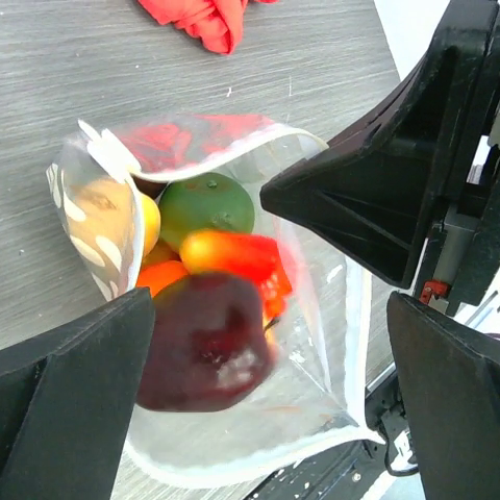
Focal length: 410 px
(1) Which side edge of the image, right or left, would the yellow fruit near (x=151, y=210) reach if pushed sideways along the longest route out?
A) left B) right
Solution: B
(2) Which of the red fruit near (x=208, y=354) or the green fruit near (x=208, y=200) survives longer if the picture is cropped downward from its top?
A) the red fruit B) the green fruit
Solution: A
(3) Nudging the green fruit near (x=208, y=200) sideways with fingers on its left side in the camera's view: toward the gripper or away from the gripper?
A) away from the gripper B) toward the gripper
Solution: B
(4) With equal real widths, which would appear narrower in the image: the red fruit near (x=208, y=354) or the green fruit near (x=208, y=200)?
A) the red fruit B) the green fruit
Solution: B
